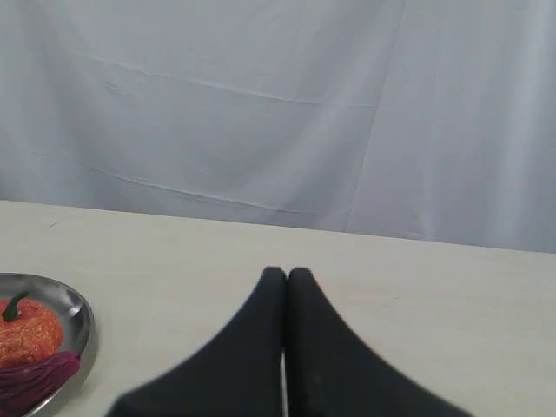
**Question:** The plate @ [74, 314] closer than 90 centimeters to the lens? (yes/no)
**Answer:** yes

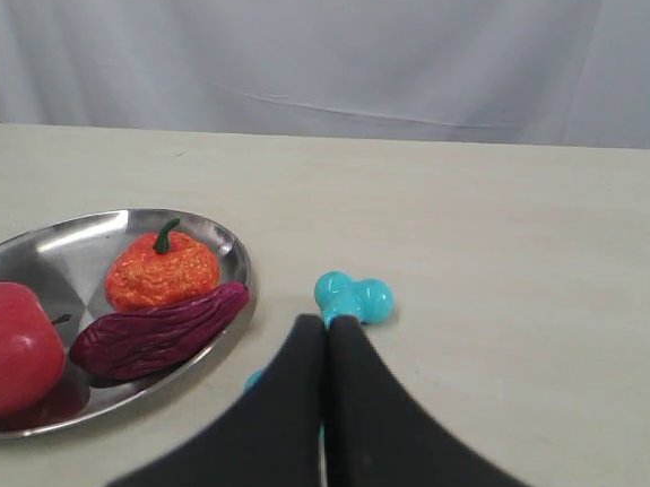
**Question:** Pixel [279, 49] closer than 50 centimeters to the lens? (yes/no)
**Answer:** no

